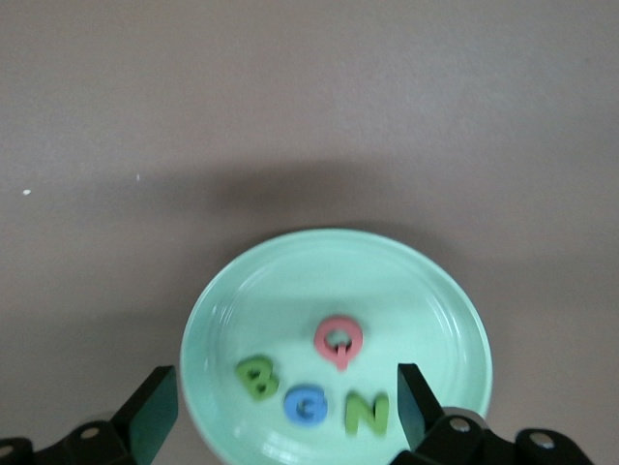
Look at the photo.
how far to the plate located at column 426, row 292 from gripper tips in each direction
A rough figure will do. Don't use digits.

Right: eighty-three millimetres, up: fifteen millimetres and forward: seventy-two millimetres.

